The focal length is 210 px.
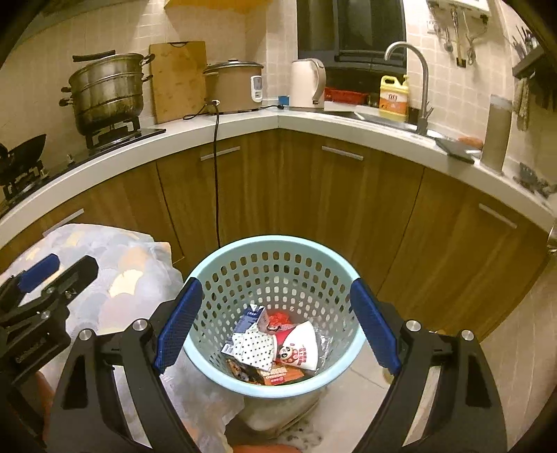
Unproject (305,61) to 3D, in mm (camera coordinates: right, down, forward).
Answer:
(114, -677, 681)

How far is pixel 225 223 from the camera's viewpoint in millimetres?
749

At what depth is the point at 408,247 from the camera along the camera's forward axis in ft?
1.854

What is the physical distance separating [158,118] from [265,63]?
2.162ft

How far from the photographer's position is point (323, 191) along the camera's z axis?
72.5 centimetres

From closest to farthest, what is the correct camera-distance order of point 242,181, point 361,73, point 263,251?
point 263,251 → point 242,181 → point 361,73

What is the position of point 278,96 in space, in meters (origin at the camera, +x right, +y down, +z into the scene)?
(0.002, -0.788, 1.128)

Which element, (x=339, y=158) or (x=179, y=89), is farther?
(x=179, y=89)

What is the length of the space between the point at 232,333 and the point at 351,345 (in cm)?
24.3

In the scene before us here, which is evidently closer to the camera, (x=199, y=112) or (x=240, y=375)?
(x=240, y=375)

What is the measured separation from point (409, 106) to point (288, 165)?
0.674 meters

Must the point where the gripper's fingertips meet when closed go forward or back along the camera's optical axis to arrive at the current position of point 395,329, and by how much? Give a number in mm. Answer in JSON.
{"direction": "back", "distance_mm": 59}

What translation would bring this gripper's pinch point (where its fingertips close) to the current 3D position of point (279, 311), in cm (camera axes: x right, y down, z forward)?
(0.1, 15.8, 33.7)

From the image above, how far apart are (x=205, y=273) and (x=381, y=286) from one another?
25.04 inches

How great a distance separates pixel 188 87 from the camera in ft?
2.812

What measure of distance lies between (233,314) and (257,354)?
0.109m

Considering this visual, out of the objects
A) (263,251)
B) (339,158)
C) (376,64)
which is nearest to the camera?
(263,251)

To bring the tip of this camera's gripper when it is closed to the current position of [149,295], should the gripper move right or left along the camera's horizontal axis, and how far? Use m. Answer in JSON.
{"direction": "left", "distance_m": 0.157}

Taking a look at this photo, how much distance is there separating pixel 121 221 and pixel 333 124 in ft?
2.150

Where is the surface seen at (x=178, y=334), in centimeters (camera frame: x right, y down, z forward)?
(-4.4, 4.8, 8.0)

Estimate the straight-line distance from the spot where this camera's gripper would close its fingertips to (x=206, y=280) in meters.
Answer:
0.238

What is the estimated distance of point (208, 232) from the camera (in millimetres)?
704

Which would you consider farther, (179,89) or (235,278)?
(179,89)

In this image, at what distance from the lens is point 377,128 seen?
0.524 meters

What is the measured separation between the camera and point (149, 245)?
30.3cm

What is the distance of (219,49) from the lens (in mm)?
877

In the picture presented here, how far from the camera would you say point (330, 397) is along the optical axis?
601 mm
